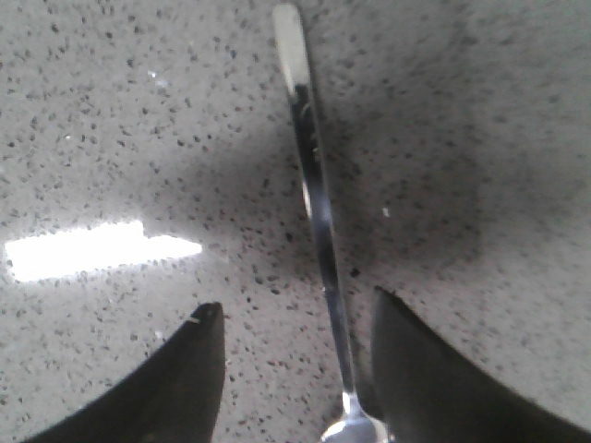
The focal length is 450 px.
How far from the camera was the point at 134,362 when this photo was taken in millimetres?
167

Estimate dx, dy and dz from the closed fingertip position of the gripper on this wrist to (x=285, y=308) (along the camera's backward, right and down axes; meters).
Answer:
(-0.050, -0.005, 0.004)

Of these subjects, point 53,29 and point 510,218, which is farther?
point 510,218

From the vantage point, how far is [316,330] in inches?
6.65

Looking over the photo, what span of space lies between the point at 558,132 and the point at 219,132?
0.380ft

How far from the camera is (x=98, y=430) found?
6.5 centimetres

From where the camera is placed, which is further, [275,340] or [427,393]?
[275,340]

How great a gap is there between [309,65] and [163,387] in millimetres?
109

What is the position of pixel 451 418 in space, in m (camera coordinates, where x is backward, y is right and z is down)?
(-0.067, 0.023, 0.030)

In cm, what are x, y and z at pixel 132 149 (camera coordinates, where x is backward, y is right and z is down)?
(-15.1, -5.3, -2.0)

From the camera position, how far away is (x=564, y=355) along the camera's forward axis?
0.579ft

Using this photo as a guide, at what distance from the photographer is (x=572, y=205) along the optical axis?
164mm

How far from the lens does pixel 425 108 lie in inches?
6.05

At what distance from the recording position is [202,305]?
111mm

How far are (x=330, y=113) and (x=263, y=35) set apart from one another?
3.3cm

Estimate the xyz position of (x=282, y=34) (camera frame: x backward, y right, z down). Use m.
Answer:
(-0.146, -0.003, -0.056)

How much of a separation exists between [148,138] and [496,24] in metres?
0.120

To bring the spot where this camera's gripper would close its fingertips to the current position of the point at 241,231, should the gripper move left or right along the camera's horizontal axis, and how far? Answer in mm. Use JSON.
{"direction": "left", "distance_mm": 21}

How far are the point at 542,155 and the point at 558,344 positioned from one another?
74 mm

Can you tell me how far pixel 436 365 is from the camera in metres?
0.081

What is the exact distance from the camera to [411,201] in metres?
0.160

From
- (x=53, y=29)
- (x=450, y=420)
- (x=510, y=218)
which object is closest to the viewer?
(x=450, y=420)

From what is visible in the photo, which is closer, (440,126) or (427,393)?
(427,393)

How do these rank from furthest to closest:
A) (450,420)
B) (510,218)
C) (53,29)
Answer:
(510,218)
(53,29)
(450,420)

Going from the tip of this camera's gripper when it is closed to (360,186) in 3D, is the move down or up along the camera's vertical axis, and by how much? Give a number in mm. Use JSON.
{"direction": "up", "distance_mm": 40}

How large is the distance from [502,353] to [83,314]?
156 mm

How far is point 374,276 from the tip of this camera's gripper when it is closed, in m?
0.056
